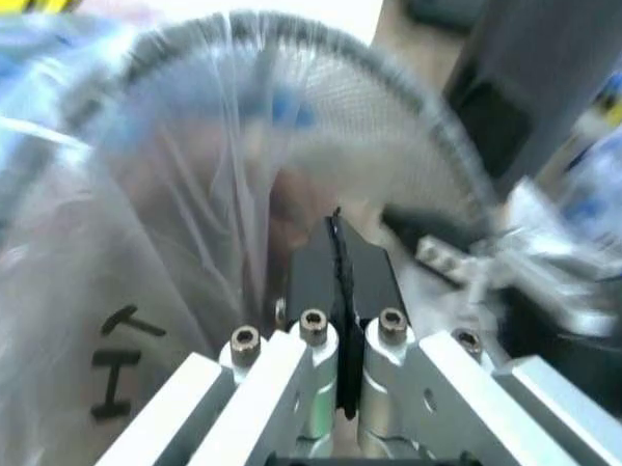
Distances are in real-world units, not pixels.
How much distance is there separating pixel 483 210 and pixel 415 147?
4.1 cm

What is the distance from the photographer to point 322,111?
6.53 inches

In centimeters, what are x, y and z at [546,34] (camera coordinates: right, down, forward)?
(36.3, -22.9, 52.4)

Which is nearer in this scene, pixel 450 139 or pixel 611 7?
pixel 450 139

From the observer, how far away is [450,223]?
18.0 centimetres

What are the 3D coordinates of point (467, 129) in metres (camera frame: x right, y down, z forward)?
(0.305, -0.151, 0.659)

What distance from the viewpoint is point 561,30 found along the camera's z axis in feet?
1.685

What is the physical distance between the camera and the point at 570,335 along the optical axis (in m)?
0.121

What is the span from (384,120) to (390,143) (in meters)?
0.011

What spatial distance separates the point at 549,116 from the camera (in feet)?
1.912

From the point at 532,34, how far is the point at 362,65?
0.528m

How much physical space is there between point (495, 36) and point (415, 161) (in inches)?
20.45

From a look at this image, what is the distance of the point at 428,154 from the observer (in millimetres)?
174

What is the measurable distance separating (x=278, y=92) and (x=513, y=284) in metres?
0.121

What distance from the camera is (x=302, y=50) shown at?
0.483ft

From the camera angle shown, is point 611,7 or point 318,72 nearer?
point 318,72

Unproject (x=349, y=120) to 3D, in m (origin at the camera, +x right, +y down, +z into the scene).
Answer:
(0.020, -0.042, 0.171)

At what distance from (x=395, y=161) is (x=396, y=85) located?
0.032 metres

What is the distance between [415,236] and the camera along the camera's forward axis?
18.6 centimetres

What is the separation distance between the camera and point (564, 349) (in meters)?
0.123
